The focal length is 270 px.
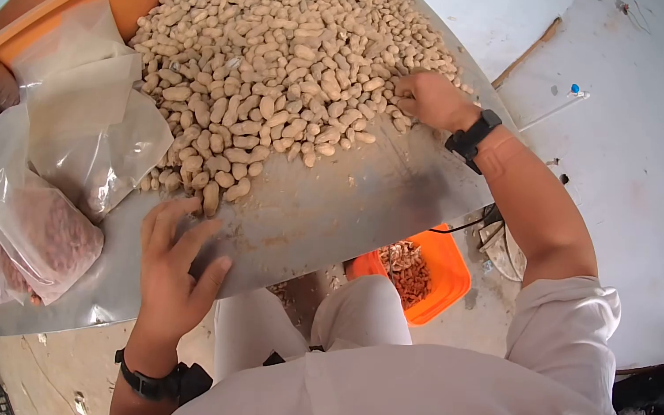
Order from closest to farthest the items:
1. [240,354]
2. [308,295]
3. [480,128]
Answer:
[480,128], [240,354], [308,295]

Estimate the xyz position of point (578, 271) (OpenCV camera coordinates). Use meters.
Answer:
(0.257, 0.070, 0.188)

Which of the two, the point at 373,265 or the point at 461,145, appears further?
the point at 373,265

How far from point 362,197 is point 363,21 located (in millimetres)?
378

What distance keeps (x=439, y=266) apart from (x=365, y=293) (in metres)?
0.510

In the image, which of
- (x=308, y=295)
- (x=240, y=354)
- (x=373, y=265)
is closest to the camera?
(x=240, y=354)

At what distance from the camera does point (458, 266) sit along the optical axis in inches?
34.25

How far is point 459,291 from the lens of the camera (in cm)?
86.7

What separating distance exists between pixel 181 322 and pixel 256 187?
6.91 inches

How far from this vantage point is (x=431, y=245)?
98.7 centimetres

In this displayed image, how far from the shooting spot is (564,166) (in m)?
1.313

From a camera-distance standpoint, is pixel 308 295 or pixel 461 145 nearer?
pixel 461 145

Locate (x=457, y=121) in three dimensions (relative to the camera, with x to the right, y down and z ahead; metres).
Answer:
(0.149, -0.102, 0.287)

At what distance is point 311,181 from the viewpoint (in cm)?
33.0

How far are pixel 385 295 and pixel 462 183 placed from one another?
0.320 m

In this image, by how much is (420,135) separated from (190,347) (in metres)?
1.007

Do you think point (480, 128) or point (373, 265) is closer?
point (480, 128)

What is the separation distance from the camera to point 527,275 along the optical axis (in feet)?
0.824

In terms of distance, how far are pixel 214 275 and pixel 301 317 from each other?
32.65 inches

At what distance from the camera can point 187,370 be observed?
22.7 cm

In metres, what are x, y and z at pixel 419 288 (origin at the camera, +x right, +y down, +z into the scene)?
(0.347, 0.327, 1.009)

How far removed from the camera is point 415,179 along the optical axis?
1.206 ft

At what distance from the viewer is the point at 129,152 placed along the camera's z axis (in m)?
0.254
